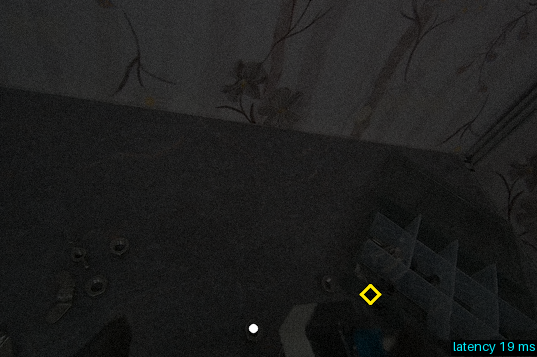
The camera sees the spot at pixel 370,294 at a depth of 440 mm.
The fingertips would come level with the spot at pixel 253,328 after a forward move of 204 mm.
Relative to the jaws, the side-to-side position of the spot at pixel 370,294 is 164 mm to the right.
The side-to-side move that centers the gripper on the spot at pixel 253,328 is 9 mm to the left.
